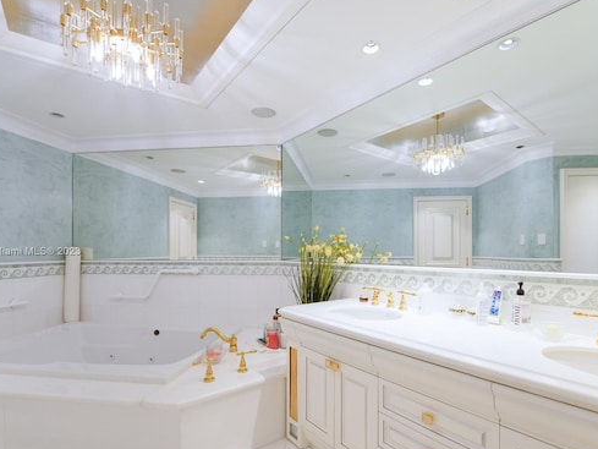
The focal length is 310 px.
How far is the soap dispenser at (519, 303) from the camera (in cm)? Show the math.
Edges: (521, 281), (521, 325)
Actual size ≈ 19.0 cm
Size in pixels = 325 - 281 = 44 px
Depth = focal length * actual size / size in pixels = 310 * 19.0 / 44 = 133.9 cm
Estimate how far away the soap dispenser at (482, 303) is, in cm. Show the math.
Edges: (483, 283), (482, 324)
Actual size ≈ 18.5 cm
Size in pixels = sqrt((483 - 482)^2 + (324 - 283)^2) = 41 px
Depth = focal length * actual size / size in pixels = 310 * 18.5 / 41 = 139.9 cm
